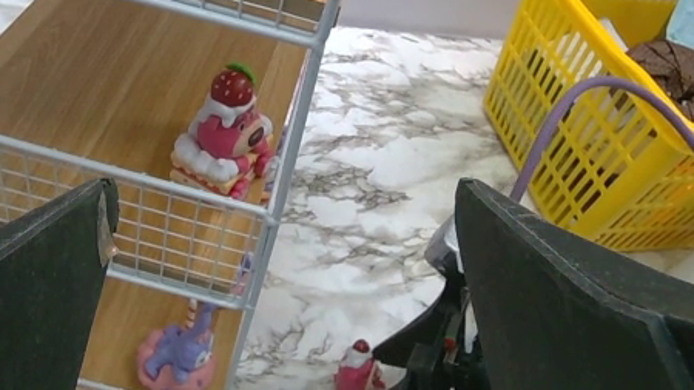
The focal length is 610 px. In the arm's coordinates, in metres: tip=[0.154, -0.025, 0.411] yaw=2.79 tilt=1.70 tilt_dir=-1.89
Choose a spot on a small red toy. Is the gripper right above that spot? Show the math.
Small red toy: pixel (358, 383)
Spot straight below the gripper: below the picture
Gap right in the picture: about 0.128 m
Gap up in the picture: about 0.116 m
Picture right, in the arm's axes = (cos(yaw), sin(yaw)) = (cos(2.79), sin(2.79)) = (-0.939, 0.344)
Picture up, in the arm's axes = (-sin(yaw), cos(yaw)) = (-0.344, -0.939)
Move = gap right * picture right + gap up * picture up = 0.128 * (-0.939, 0.344) + 0.116 * (-0.344, -0.939) = (-0.160, -0.065) m
Goal = tip + move = (0.154, -0.025) + (-0.160, -0.065) = (-0.006, -0.090) m
Distance to move = sqrt((-0.160)^2 + (-0.065)^2) = 0.173 m
Lined up (within 0.02 m)? 0.173 >= 0.02, so no
